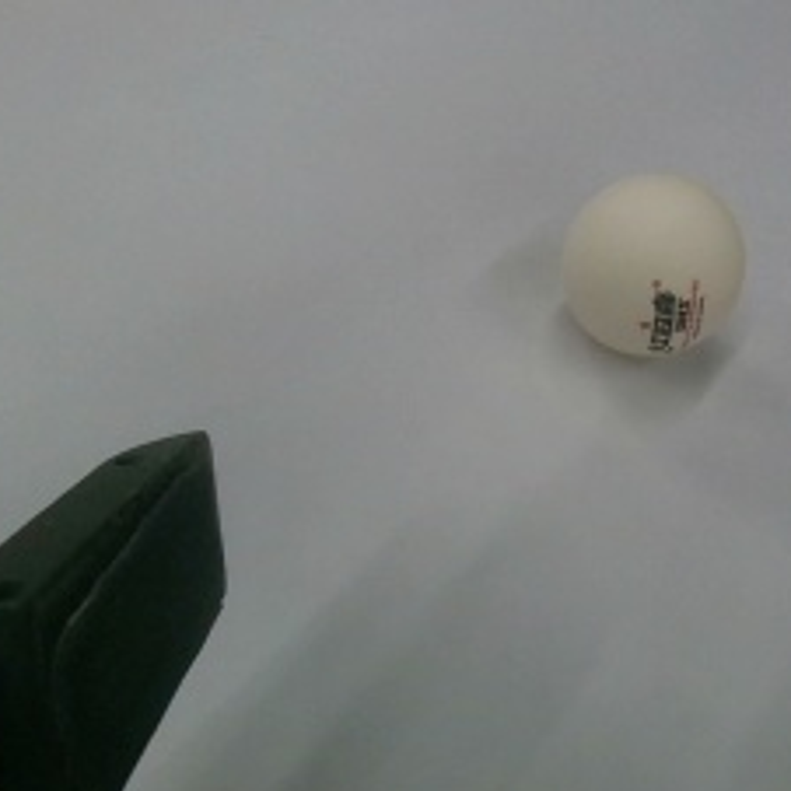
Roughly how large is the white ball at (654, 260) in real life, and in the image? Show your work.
Actual size ≈ 3.7 cm
Edge pixels: (654, 176), (654, 355)
Size in the image = 355 − 176 = 179 px
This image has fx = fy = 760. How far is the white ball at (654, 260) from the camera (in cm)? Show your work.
Distance from the camera = focal length × actual size ÷ size in the image = 760 × 3.7 ÷ 179 = 15.7 cm
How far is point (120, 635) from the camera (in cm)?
6.6
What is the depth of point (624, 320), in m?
0.161
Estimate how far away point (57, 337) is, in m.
0.163
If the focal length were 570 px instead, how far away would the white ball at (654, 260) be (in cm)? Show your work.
Distance from the camera = focal length × actual size ÷ size in the image = 570 × 3.7 ÷ 179 = 11.8 cm
